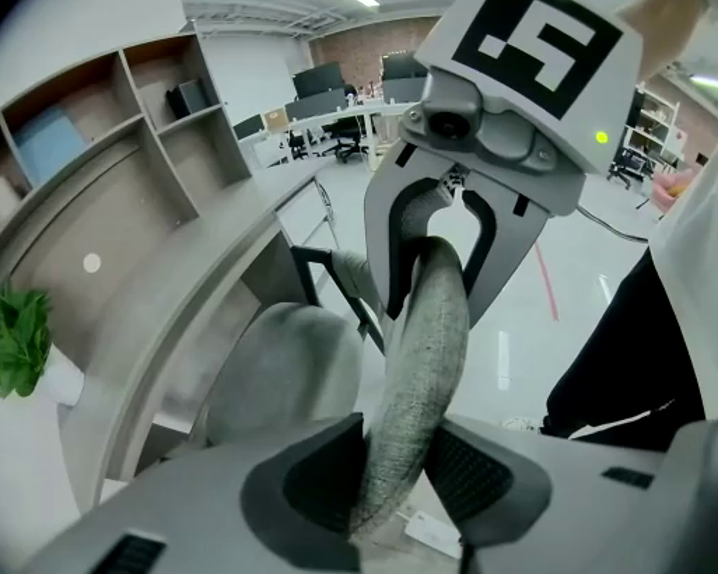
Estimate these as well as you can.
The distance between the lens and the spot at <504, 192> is 8.9 cm.
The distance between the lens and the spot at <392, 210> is 12.0 cm.
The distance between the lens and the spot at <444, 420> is 8.5 cm.
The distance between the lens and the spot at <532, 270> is 102.3 cm.
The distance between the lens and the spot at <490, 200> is 9.4 cm.
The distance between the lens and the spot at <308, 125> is 232.1 cm.
